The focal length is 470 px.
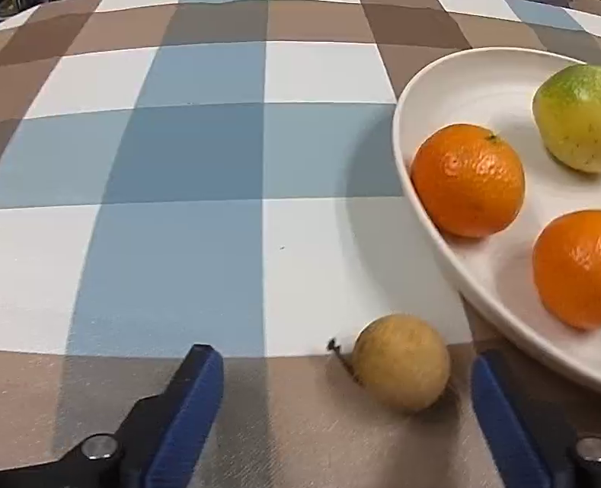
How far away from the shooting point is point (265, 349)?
15.9cm

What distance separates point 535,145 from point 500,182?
0.296ft

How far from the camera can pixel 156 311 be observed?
6.56 inches

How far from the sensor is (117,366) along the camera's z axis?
0.15m

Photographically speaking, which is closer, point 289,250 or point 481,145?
point 481,145

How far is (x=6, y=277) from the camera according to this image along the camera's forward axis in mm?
171

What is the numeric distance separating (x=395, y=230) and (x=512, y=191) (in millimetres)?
52

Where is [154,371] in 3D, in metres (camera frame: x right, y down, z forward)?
(-0.051, 0.044, 0.152)

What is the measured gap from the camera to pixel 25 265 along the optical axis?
0.579 ft

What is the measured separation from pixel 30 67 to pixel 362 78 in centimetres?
23.7

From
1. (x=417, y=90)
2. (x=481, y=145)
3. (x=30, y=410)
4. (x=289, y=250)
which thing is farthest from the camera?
(x=417, y=90)

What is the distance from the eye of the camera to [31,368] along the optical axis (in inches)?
5.82

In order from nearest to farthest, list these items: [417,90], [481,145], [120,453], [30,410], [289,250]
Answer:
[120,453], [30,410], [481,145], [289,250], [417,90]

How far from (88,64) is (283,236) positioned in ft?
0.66

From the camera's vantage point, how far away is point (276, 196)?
0.20 metres

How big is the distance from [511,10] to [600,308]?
0.34m

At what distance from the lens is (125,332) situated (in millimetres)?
160

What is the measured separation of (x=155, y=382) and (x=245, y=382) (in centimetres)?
3.1

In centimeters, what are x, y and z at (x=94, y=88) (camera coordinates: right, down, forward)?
(-12.9, -9.4, 25.9)

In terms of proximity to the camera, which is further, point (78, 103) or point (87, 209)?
point (78, 103)

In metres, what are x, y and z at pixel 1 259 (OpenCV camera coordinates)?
(-0.133, 0.008, 0.177)

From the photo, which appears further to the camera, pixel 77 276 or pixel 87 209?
pixel 87 209

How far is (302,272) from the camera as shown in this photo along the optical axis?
0.588ft
